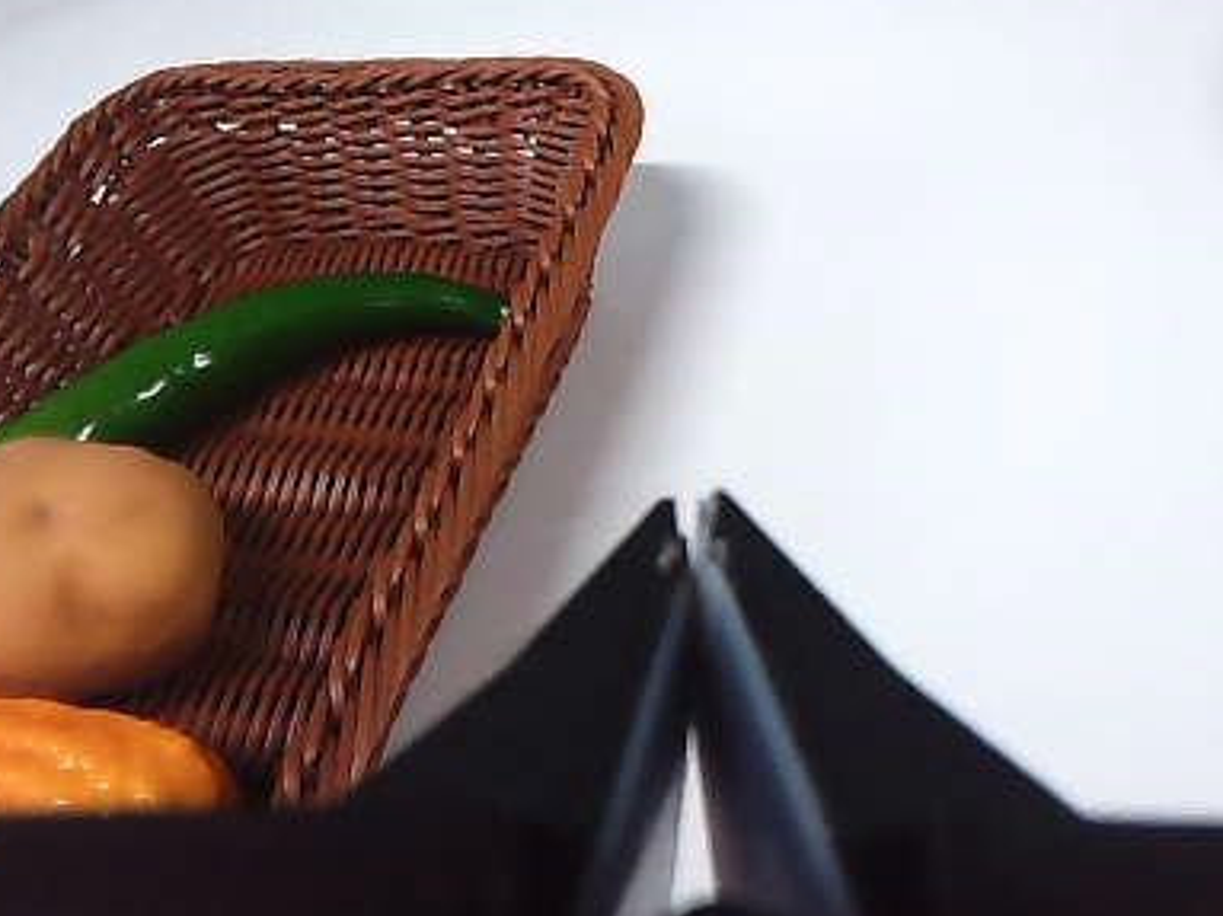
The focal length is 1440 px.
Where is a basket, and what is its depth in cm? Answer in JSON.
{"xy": [205, 183], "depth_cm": 47.9}
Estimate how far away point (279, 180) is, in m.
0.48
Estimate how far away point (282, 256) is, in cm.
47.9
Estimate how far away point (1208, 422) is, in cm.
37.4
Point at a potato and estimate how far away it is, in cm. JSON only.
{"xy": [49, 566], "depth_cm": 32.2}
